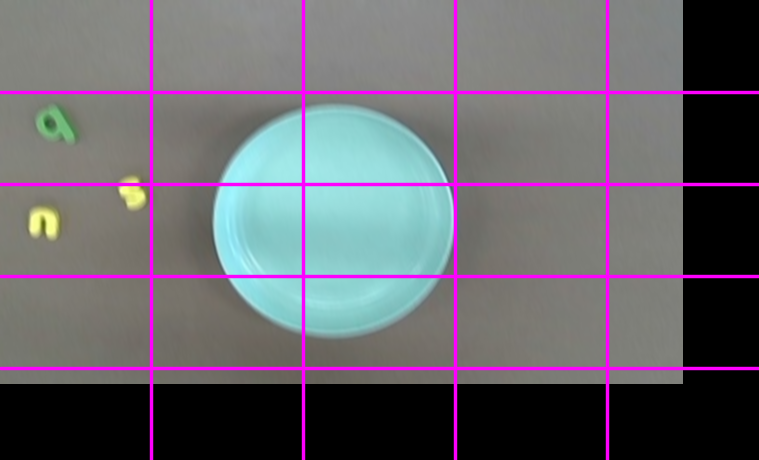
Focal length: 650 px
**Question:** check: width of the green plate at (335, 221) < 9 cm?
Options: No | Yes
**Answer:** No

